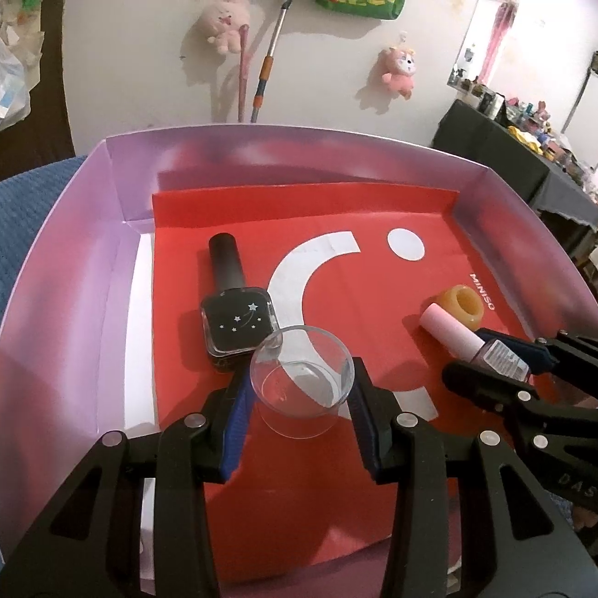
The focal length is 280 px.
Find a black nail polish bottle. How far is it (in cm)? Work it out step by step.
Position in the image: (238, 316)
Edge pixels: (201, 305), (268, 294)
Size in the image = √((268 − 201)² + (305 − 294)²) = 68 px
Physical size ≈ 3.2 cm
Depth = focal length × physical size / size in the image = 280 × 3.2 / 68 = 13.2 cm
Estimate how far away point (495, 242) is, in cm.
21.4
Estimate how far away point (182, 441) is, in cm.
6.5
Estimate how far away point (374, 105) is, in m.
1.08
